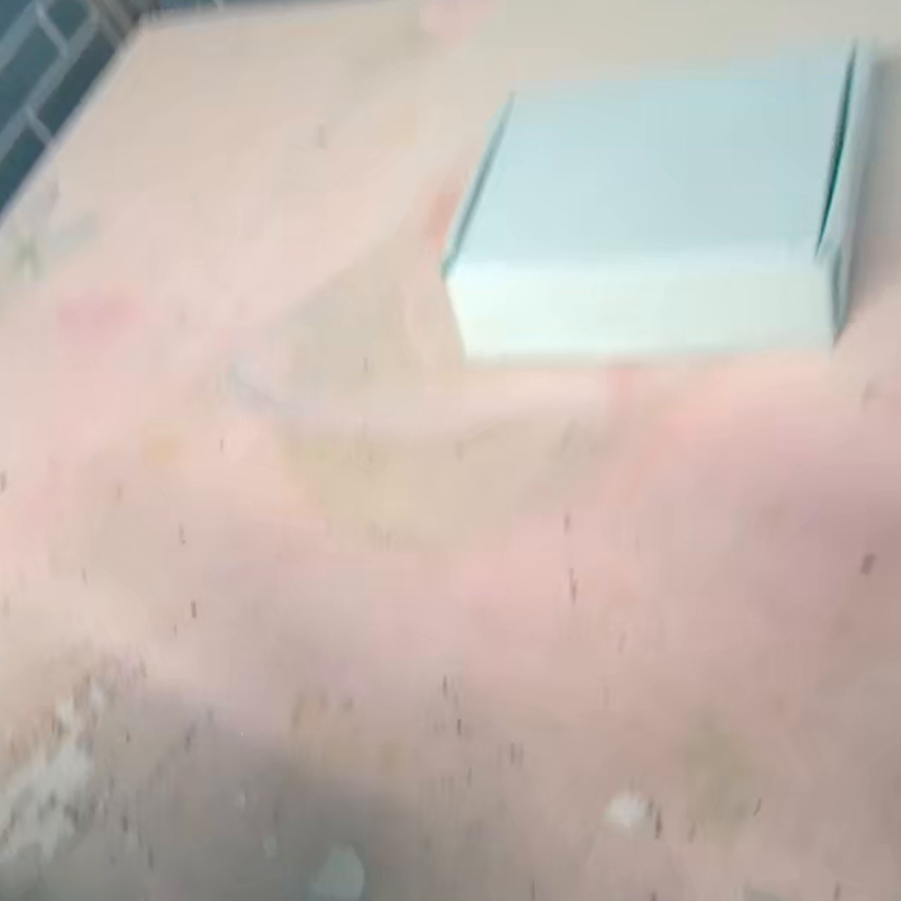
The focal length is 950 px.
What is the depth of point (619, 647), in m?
0.326
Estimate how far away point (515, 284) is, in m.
0.387
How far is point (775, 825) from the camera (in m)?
0.278
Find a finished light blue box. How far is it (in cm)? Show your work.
Pixel: (656, 205)
Edges: (459, 214), (859, 194)
Apparent span = sqrt((859 - 459)^2 + (214 - 194)^2) = 400 px
Real span ≈ 15.5 cm
Depth = focal length * real span / apparent span = 950 * 15.5 / 400 = 36.8 cm
